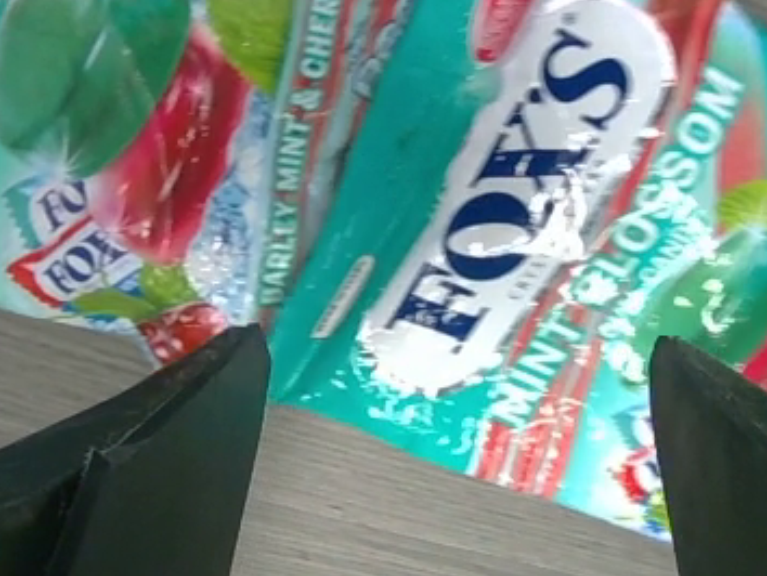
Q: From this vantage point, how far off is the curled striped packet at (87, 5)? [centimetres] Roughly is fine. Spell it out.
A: sixteen centimetres
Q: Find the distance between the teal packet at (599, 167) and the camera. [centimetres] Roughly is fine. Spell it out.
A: nineteen centimetres
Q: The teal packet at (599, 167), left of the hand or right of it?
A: right
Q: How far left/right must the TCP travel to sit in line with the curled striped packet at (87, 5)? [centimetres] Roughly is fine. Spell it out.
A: seven centimetres left
